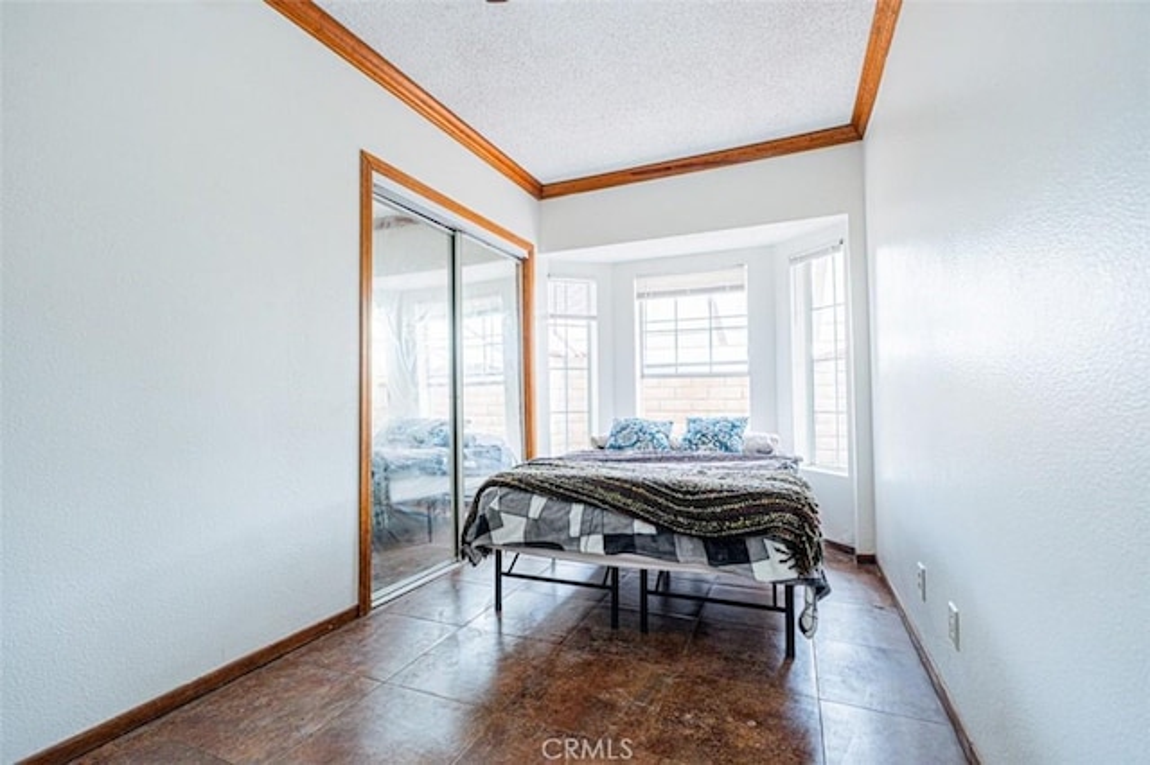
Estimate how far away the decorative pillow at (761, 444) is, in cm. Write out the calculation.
Edges: (743, 442), (779, 444)
True span ≈ 26.3 cm
Span in the image = √((779 - 743)² + (444 - 442)²) = 36 px
Focal length ≈ 540 px
Depth = focal length × true span / span in the image = 540 × 26.3 / 36 = 394.5 cm
